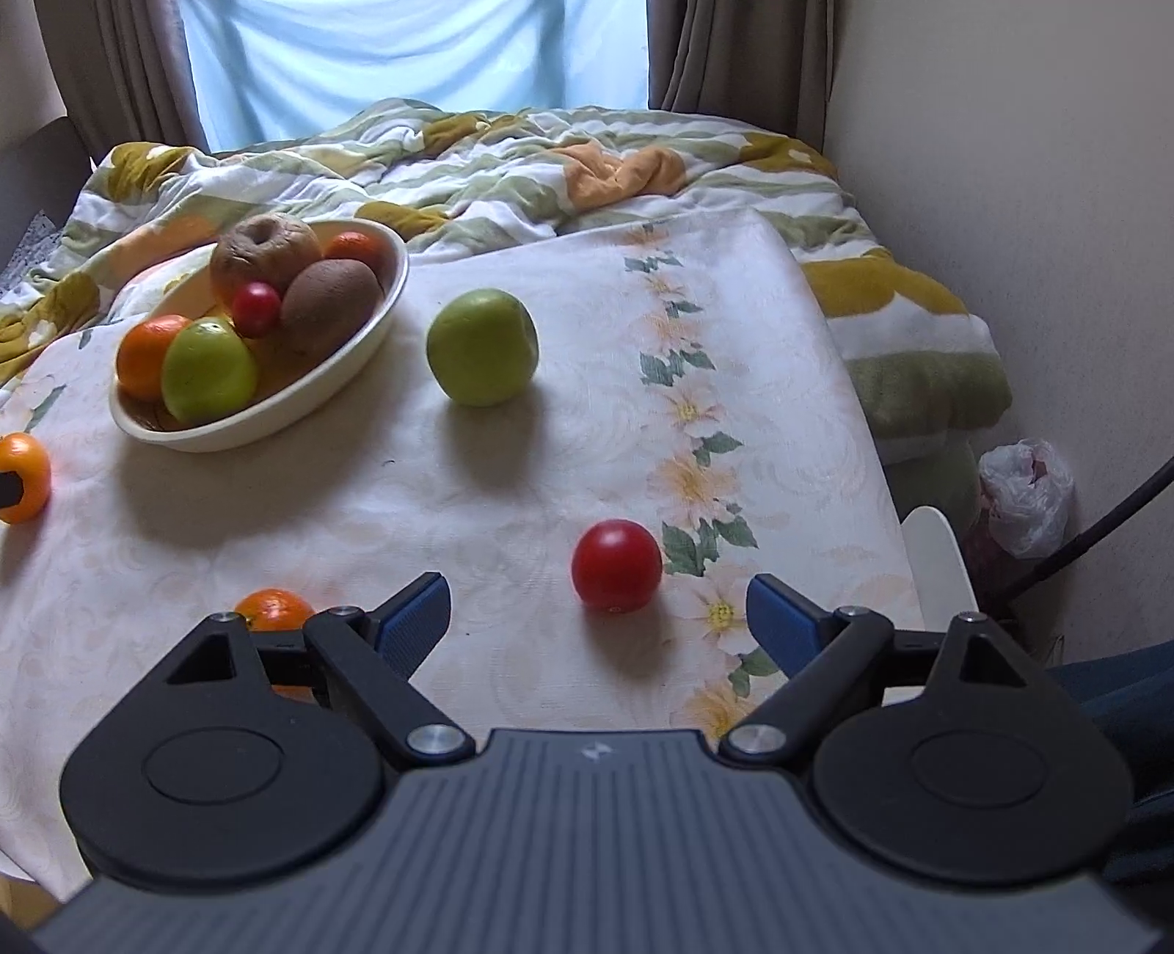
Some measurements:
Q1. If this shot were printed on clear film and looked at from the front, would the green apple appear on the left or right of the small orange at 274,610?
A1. Right

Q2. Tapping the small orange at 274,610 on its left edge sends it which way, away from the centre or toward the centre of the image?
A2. Toward the centre

